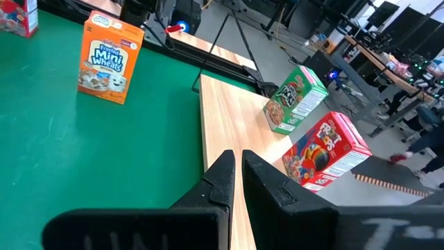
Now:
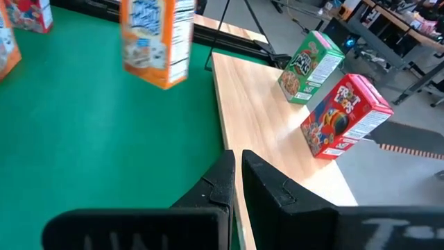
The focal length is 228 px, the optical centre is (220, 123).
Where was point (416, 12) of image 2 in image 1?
[391, 55]
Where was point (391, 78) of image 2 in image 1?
[368, 112]
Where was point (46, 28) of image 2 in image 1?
[29, 31]
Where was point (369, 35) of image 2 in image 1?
[350, 69]
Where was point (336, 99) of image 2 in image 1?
[318, 135]
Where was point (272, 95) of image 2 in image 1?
[256, 123]
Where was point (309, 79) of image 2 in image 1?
[293, 111]
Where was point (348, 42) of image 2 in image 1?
[331, 75]
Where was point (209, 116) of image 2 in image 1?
[191, 139]
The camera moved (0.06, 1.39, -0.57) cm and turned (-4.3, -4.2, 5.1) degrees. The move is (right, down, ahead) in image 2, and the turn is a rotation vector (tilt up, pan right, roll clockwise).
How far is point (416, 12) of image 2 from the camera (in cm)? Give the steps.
Same point in image 1: (391, 55)
Lens distortion: small
Corrected for the turn = (391, 55) rotated by (4.3, 4.2, -5.1) degrees = (416, 14)
Parallax in y = 14 − 12 = 2 px, too small to triangulate
Estimated depth ≈ 255.7 cm
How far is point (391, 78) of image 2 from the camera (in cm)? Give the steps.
Same point in image 1: (368, 112)
Lens distortion: small
Corrected for the turn = (368, 112) rotated by (4.3, 4.2, -5.1) degrees = (392, 79)
Parallax in x = 392 − 391 = 1 px, too small to triangulate
Estimated depth ≈ 277.2 cm
